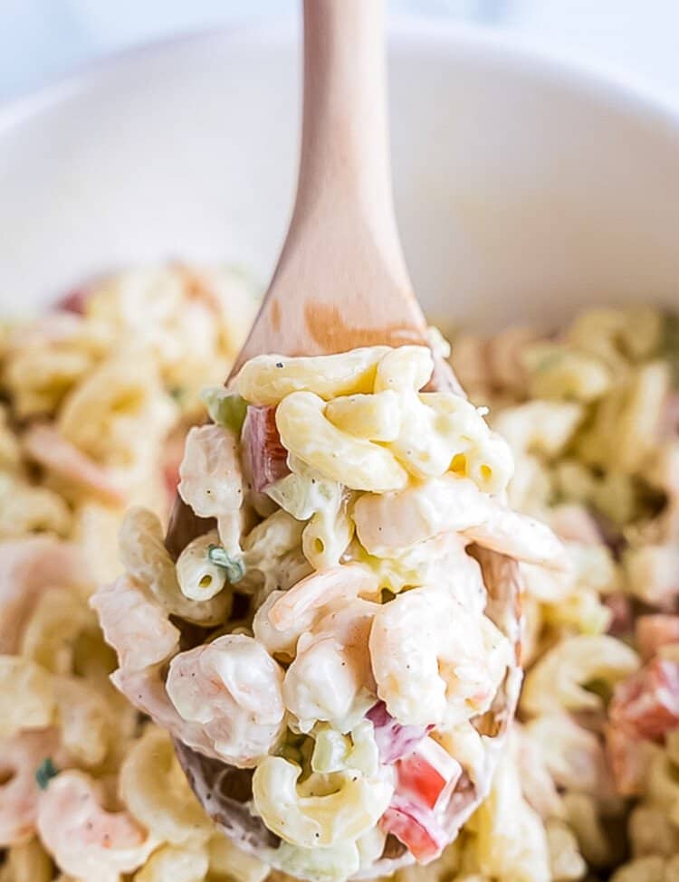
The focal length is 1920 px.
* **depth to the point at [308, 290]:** 39.7 cm
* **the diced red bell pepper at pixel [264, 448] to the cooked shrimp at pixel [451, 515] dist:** 3.8 cm
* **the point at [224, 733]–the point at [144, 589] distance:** 3.4 cm
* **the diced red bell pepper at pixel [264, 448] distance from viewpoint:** 35.9 cm
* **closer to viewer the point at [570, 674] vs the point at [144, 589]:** the point at [144, 589]
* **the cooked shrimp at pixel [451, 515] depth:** 35.0 cm
